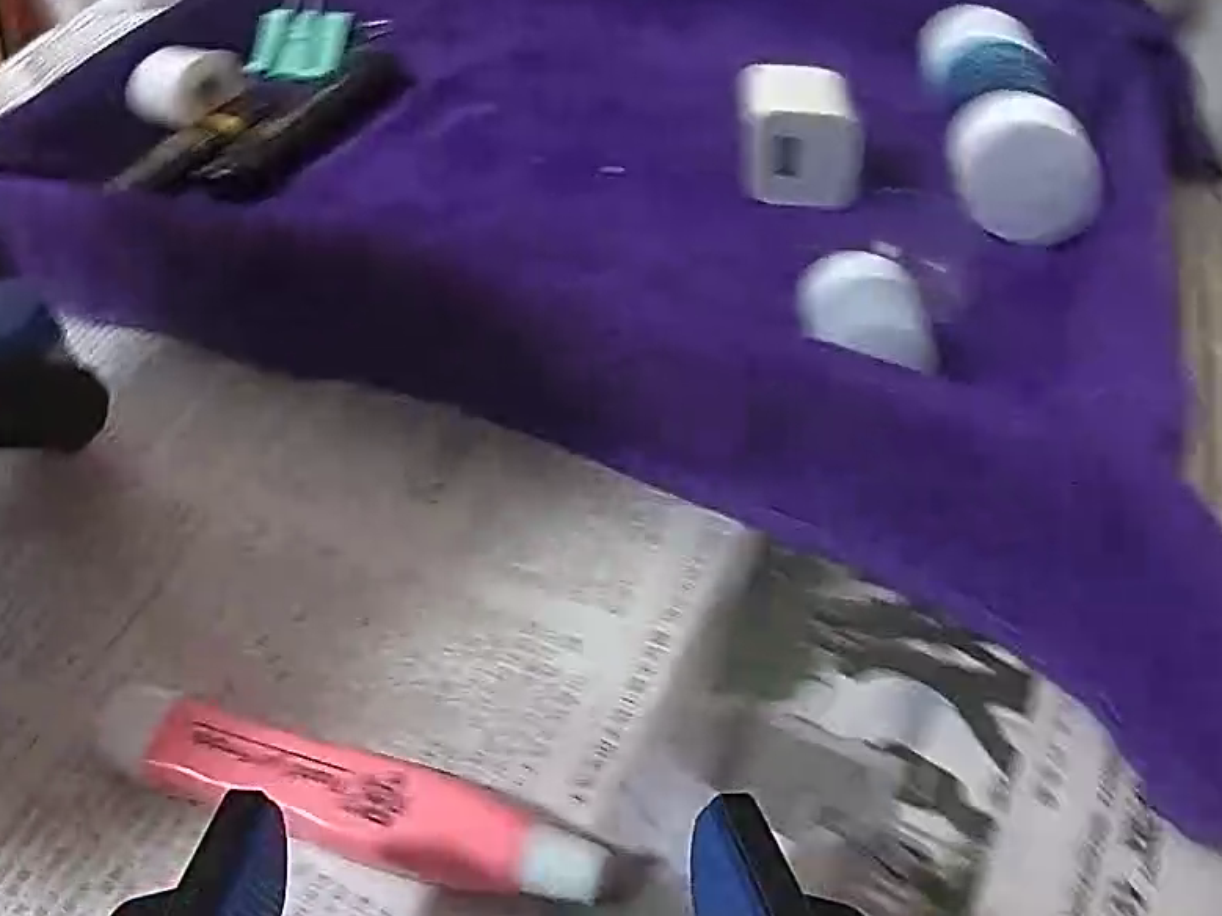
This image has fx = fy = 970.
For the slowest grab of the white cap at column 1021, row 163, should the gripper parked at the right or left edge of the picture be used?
left
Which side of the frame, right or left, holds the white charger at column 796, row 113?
right
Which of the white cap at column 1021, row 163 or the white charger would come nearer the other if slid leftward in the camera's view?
the white cap
